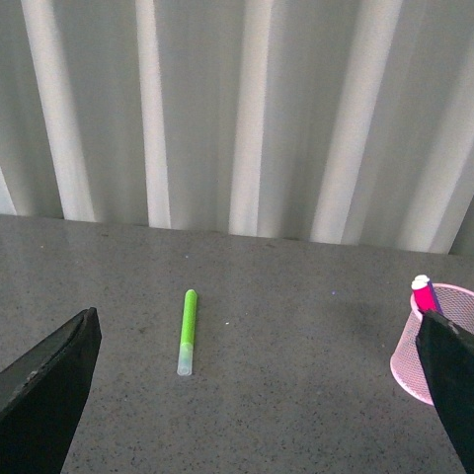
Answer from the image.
(1) Please say if the cup located at <471, 320> is on the left or right of the tool.
Solution: right
(2) If we only count the gripper's forward direction, how far is the cup located at <471, 320> from the fingertips? Answer in mm.
Solution: 239 mm
